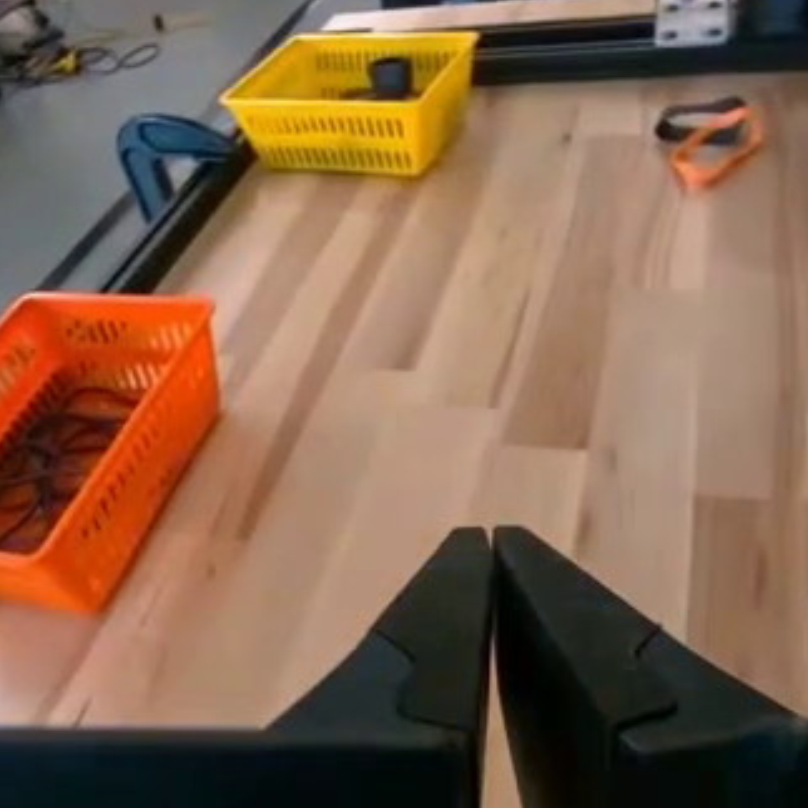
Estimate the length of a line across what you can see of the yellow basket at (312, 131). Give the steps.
Physical span ~ 16.4 cm
Edges: (224, 104), (465, 104)
Span in pixels = 465 - 224 = 241 px
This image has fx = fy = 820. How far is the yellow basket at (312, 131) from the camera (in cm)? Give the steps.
Depth = focal length * physical span / span in pixels = 820 * 16.4 / 241 = 55.8 cm
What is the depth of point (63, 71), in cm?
348.3
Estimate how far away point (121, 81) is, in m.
3.306
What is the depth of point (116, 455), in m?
0.317
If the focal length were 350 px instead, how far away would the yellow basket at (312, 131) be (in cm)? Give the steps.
Depth = focal length * physical span / span in pixels = 350 * 16.4 / 241 = 23.8 cm
